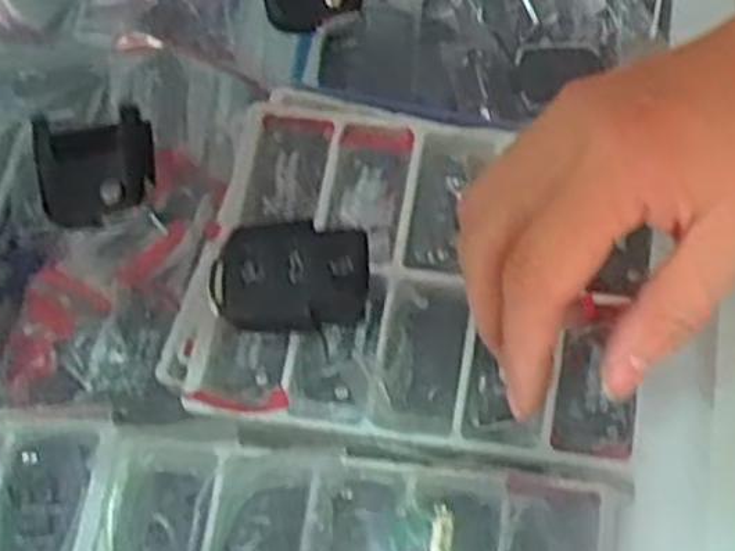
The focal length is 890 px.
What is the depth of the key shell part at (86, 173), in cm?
27.4
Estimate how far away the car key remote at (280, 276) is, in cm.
26.2
